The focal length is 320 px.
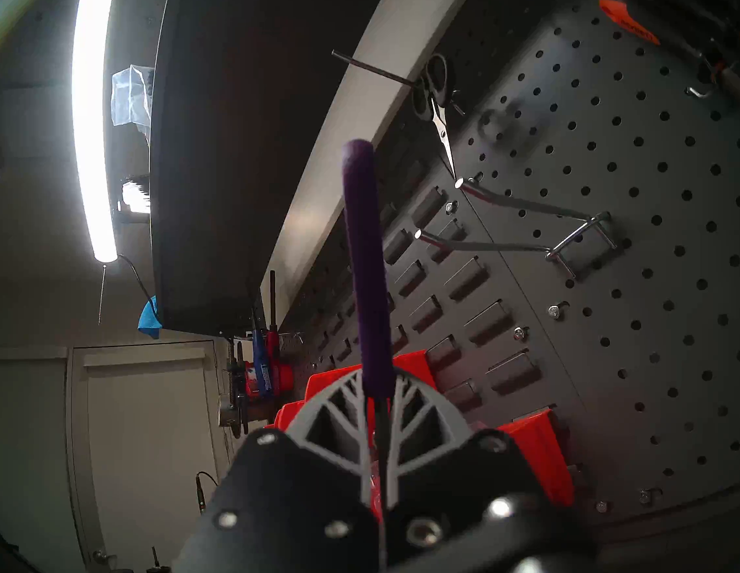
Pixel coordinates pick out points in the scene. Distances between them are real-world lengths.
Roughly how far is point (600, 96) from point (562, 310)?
0.168 metres

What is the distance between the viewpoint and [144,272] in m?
2.487

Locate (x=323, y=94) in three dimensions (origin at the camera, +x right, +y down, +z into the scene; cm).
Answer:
(-8.5, -34.8, 55.2)

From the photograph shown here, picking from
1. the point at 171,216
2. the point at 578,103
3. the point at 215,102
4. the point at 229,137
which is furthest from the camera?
the point at 171,216

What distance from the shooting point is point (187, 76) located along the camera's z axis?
43.9 centimetres

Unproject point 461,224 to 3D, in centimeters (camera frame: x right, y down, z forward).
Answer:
(9.6, -6.5, 32.8)

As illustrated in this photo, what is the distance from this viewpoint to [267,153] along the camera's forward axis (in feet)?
2.020

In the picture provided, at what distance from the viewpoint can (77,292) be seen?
2239 millimetres

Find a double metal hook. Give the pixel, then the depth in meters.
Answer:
(574, 237), 0.215 meters

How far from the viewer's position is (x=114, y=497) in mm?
1652

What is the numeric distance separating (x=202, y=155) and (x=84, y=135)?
32.6 cm

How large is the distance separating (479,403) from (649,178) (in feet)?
0.791

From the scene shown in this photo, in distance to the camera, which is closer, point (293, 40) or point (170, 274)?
point (293, 40)

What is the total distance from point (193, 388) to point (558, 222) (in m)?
2.693

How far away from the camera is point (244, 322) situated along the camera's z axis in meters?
1.147

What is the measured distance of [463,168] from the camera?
1.067 ft

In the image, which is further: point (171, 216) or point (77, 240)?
point (77, 240)

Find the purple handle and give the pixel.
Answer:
[366,262]

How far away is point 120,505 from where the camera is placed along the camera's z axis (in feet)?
5.394
